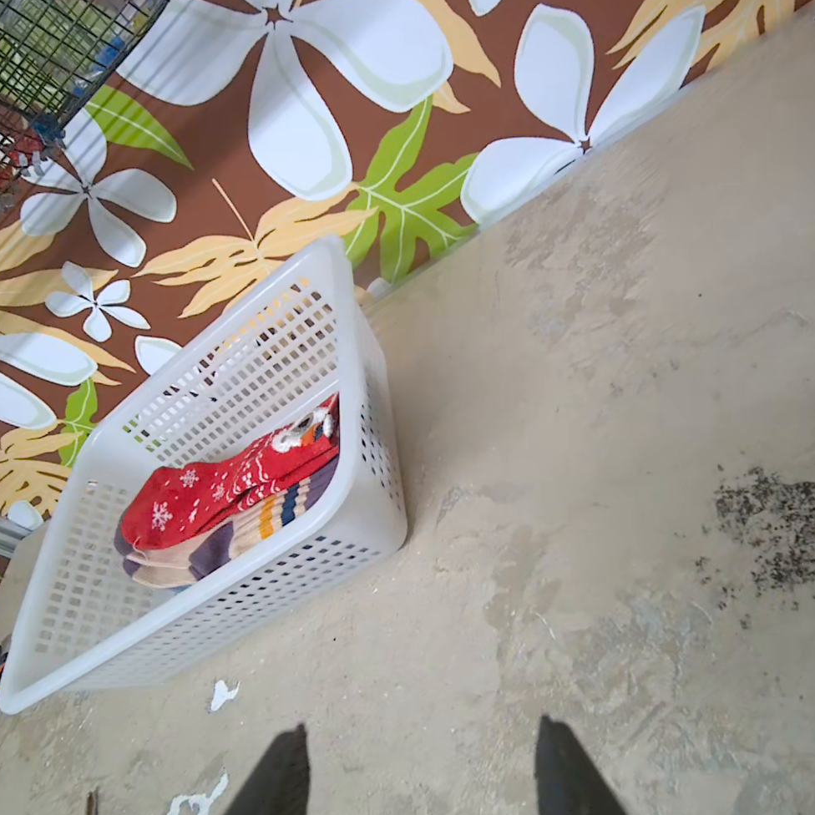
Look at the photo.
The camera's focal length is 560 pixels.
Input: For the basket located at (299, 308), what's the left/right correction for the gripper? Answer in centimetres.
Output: Left 10.4 cm
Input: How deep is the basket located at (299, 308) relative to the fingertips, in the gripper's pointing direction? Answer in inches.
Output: 16.5 in
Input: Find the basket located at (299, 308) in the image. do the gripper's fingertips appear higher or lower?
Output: Lower
